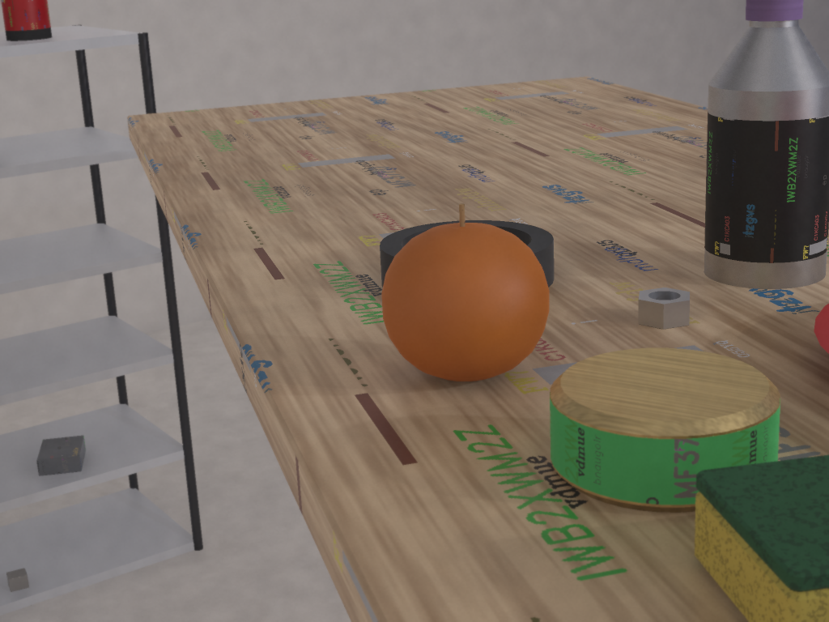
sensor-to-can seen at (658,424) distance: 43.7cm
the nut seen at (664,308) depth (from camera): 63.6cm
measured depth of pixel (724,385): 46.7cm
